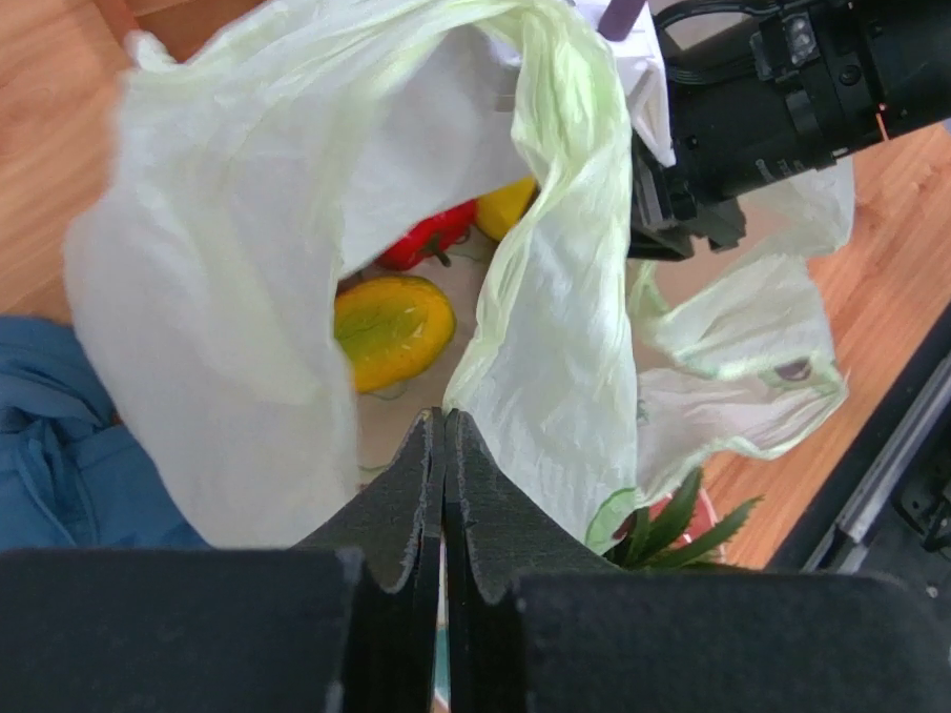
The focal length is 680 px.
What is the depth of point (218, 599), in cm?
3.2
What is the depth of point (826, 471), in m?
0.520
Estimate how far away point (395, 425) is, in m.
0.429
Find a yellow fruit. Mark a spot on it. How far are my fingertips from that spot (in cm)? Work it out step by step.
Where the fingertips would meet: at (445, 431), depth ≈ 14.9 cm
Yellow fruit: at (394, 312), depth ≈ 39.6 cm
Forward = object depth - fingertip depth = 39.6 - 14.9 = 24.7 cm
Right of the fingertips ≈ -3.1 cm
Down from the fingertips ≈ -3.7 cm
Straight-line distance = sqrt(forward^2 + right^2 + down^2) = sqrt(24.7^2 + (-3.1)^2 + (-3.7)^2) = 25.2 cm
